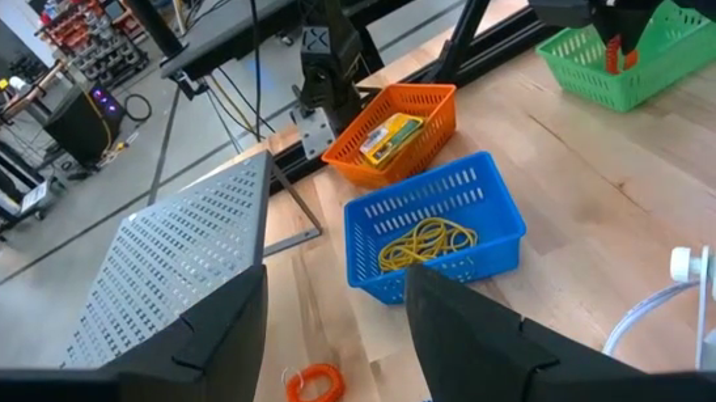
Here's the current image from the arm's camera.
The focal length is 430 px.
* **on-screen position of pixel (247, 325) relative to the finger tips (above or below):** below
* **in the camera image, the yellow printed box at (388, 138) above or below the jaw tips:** above
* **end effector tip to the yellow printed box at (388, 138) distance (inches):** 17
